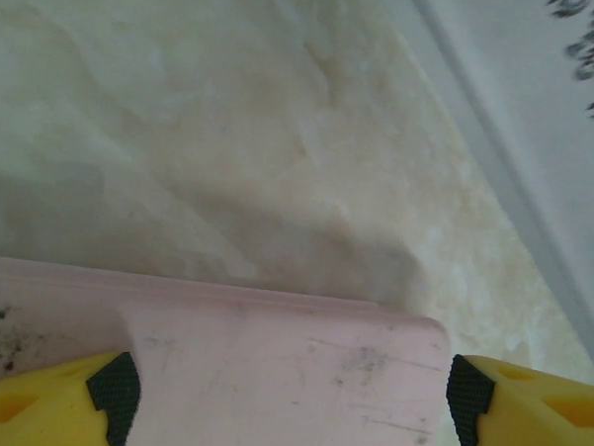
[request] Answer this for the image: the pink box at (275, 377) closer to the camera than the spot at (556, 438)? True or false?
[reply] false
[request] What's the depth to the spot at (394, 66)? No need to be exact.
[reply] approximately 172 millimetres
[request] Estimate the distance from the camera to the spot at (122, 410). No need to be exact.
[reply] approximately 89 millimetres
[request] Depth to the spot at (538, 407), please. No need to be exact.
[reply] approximately 66 millimetres
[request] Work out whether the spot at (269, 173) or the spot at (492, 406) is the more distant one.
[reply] the spot at (269, 173)
